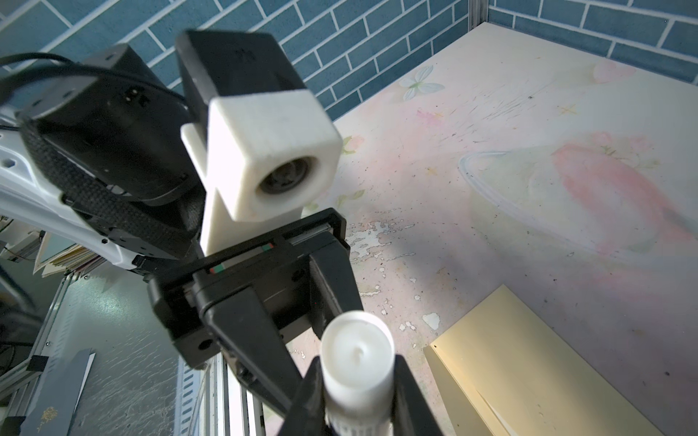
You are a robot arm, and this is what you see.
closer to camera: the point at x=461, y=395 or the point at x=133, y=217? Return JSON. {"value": "point at x=133, y=217"}
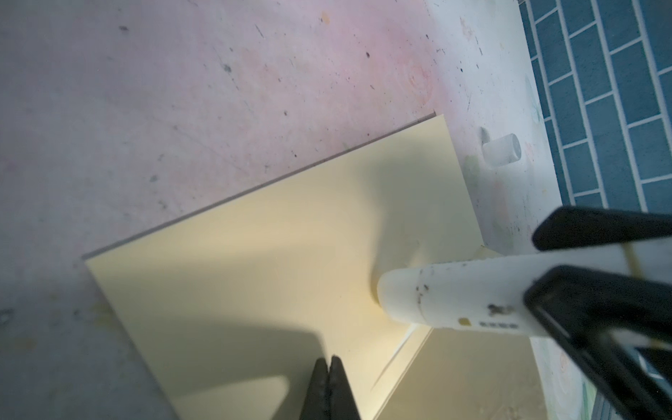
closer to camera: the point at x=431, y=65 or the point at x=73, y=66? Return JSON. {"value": "point at x=73, y=66"}
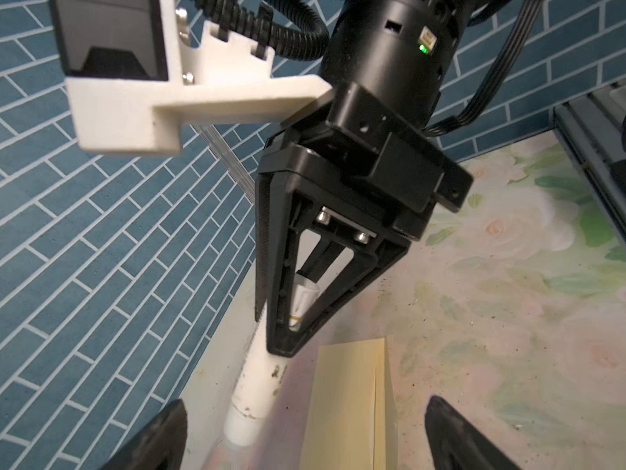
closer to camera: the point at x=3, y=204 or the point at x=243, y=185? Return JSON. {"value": "point at x=3, y=204"}
